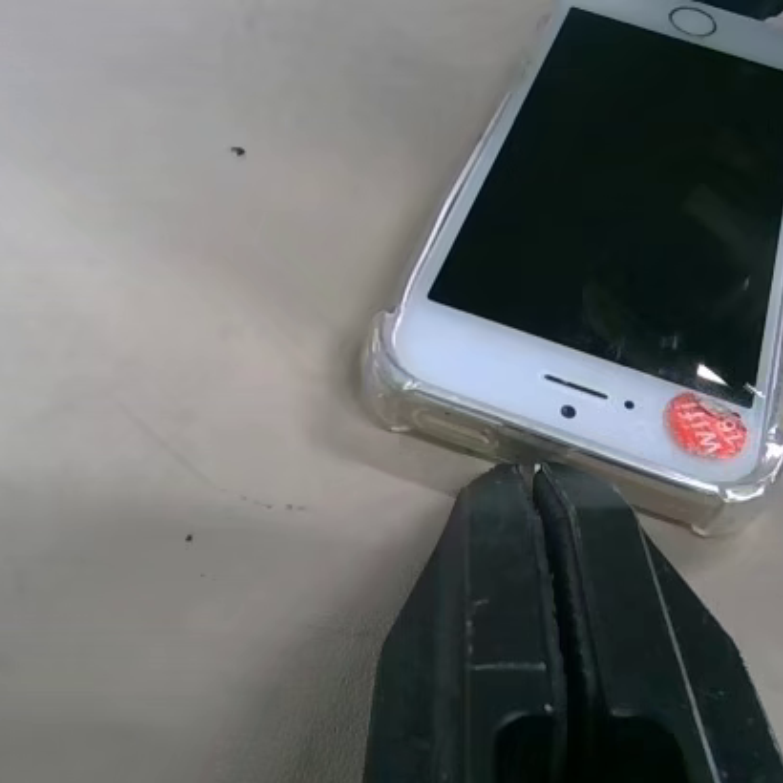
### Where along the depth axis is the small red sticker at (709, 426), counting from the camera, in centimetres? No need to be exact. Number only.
11

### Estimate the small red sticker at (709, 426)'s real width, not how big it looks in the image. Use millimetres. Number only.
12

